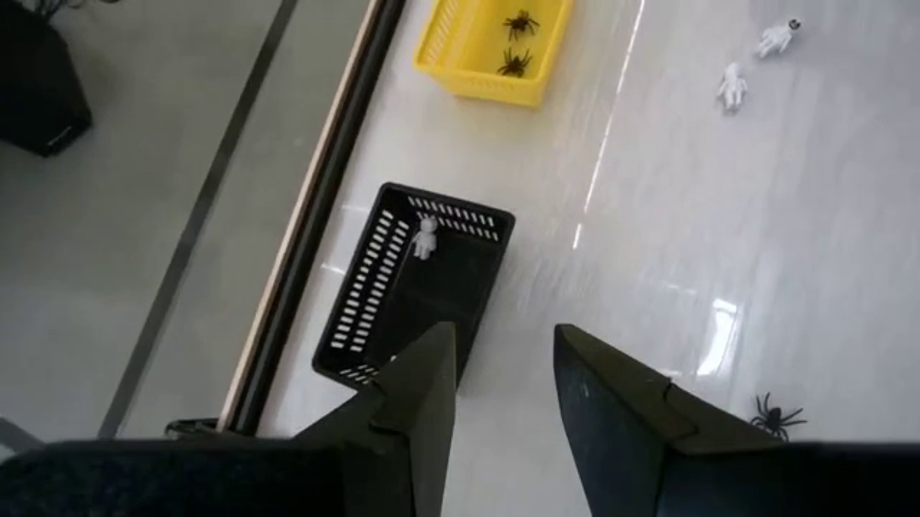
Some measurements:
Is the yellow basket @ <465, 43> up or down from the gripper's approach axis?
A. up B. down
A

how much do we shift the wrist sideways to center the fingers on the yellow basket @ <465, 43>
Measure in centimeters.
left: 1.1 cm

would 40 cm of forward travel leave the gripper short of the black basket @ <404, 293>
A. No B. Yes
A

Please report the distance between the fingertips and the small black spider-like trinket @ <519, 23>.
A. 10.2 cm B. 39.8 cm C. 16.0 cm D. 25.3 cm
B

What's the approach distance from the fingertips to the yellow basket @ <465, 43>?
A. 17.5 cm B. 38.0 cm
B

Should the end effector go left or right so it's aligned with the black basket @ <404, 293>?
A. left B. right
A

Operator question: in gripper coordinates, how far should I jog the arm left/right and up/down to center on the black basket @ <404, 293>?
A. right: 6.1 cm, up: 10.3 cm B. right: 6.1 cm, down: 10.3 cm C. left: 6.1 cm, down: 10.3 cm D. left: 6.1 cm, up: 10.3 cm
C

